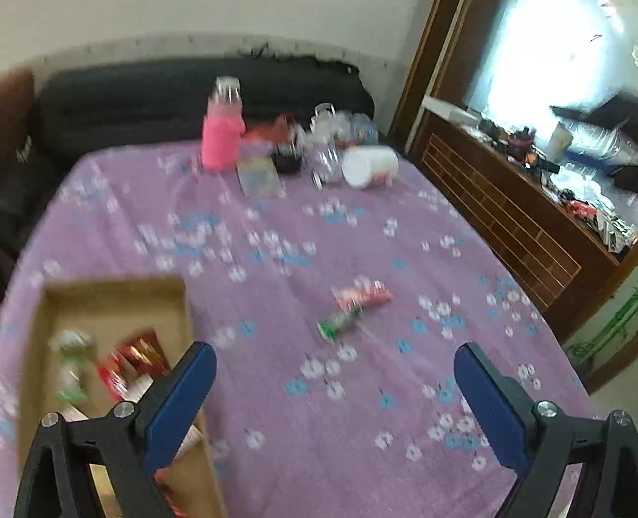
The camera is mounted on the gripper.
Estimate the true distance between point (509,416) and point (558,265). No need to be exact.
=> 1106 mm.
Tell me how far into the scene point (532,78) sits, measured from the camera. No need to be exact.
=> 1028 mm.
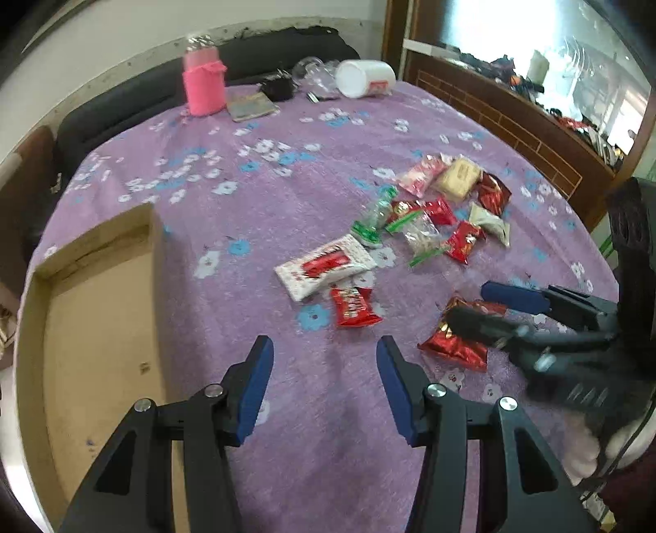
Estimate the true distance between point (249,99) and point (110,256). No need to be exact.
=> 397 mm.
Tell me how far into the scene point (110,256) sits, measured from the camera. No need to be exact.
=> 193 mm.
